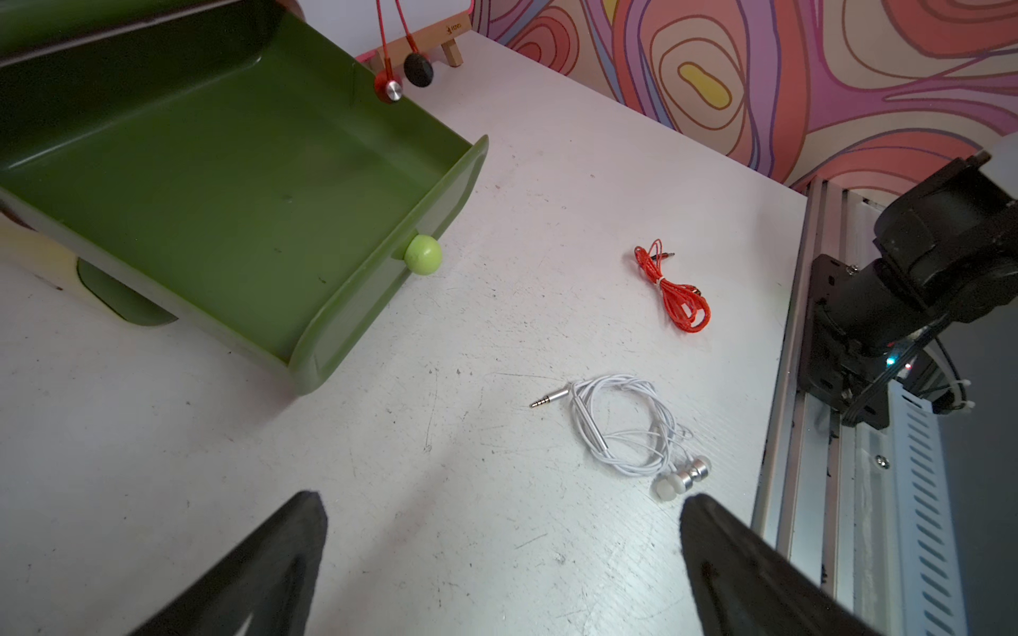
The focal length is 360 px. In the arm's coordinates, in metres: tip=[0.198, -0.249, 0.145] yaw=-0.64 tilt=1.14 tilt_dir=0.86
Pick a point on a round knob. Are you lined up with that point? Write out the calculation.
Round knob: pixel (422, 257)
Where the gripper would land, going straight down: (474, 565)
Error right in the image ~ -0.045 m
Error up in the image ~ 0.136 m
Image right, in the arm's axes = (cos(yaw), sin(yaw)) = (cos(-0.64), sin(-0.64)) = (0.802, -0.597)
Image up, in the arm's axes = (-sin(yaw), cos(yaw)) = (0.597, 0.802)
Move = error right * image right + error up * image up = -0.045 * (0.802, -0.597) + 0.136 * (0.597, 0.802) = (0.045, 0.136) m
Target = tip + move = (0.198, -0.249) + (0.045, 0.136) = (0.243, -0.113) m
Distance to move = sqrt(0.045**2 + 0.136**2) = 0.143 m
Lined up (within 0.02 m)? 0.143 >= 0.02, so no
